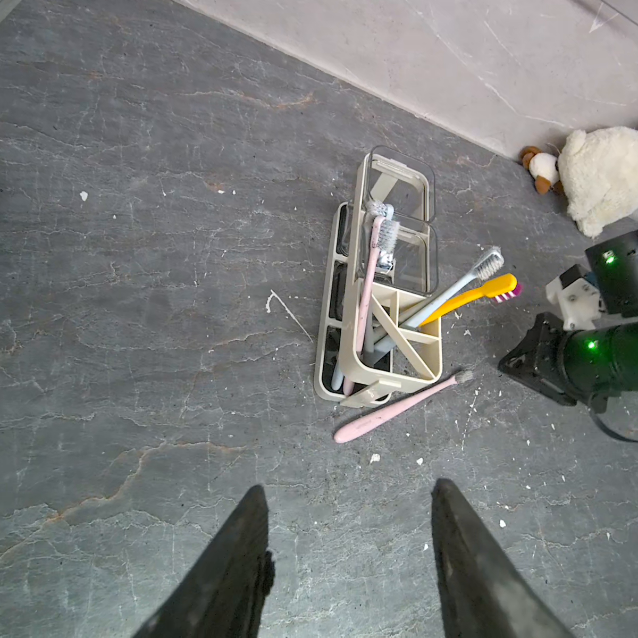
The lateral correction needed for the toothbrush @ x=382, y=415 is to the right.
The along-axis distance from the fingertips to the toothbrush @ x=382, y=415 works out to 23 centimeters.
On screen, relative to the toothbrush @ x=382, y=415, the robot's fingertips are lower.
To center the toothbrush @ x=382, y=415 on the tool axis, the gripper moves 3 centimeters right and 18 centimeters down.
